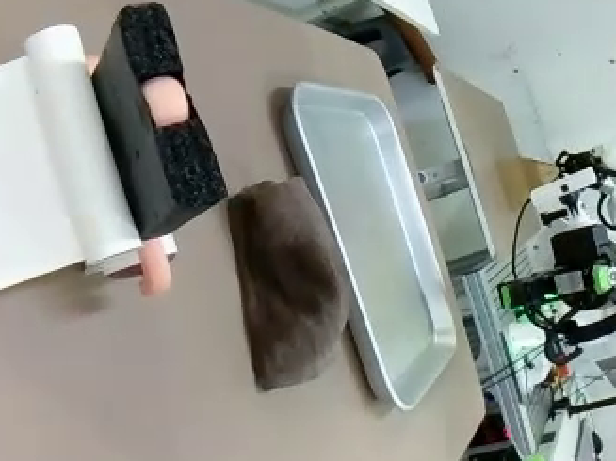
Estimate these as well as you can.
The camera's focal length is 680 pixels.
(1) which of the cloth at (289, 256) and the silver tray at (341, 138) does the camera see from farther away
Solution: the silver tray
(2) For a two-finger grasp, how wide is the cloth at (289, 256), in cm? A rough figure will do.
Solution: About 8 cm.
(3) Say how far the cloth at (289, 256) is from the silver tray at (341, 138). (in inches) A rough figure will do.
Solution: My estimate is 13 in.
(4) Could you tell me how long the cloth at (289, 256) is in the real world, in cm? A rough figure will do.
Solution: Somewhere around 16 cm.
